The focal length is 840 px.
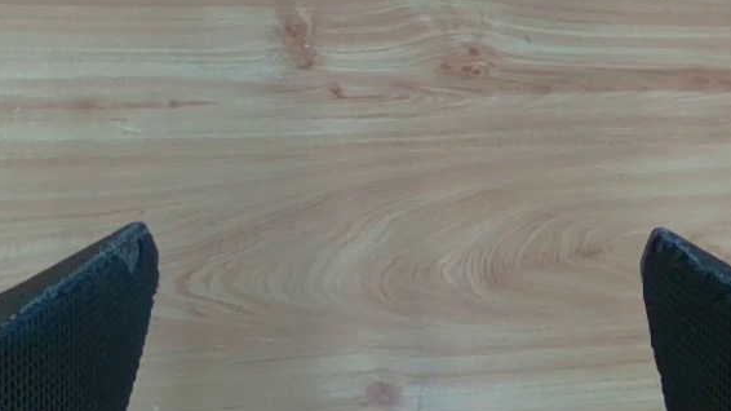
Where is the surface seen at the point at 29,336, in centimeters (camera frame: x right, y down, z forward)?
(-4.0, 1.5, 10.2)

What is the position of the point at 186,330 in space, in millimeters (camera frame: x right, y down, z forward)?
(-74, 51, 357)

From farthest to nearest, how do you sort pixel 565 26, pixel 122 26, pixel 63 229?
pixel 565 26 → pixel 122 26 → pixel 63 229

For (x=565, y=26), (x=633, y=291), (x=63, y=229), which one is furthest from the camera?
(x=565, y=26)

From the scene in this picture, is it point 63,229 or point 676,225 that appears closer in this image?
point 63,229

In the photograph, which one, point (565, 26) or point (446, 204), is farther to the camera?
point (565, 26)

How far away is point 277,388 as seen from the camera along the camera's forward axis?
1.187ft

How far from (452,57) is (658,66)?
12.4cm

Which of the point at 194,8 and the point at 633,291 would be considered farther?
the point at 633,291

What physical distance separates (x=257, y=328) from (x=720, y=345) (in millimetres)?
273

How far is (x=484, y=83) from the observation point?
42.6 centimetres

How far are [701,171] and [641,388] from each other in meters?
0.12

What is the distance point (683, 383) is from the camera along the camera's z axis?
0.13 meters

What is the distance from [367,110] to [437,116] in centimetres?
3.6

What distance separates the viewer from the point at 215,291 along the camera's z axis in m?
0.36

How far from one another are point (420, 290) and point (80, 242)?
149mm

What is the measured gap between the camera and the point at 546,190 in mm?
420

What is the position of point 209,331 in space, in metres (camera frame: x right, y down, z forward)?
(-0.065, 0.052, 0.360)

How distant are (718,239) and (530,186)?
0.11 m

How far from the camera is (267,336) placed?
1.200 ft

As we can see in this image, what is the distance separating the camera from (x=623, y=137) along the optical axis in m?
0.44

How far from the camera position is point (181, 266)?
363 millimetres

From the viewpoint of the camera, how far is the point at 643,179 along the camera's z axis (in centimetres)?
43.6
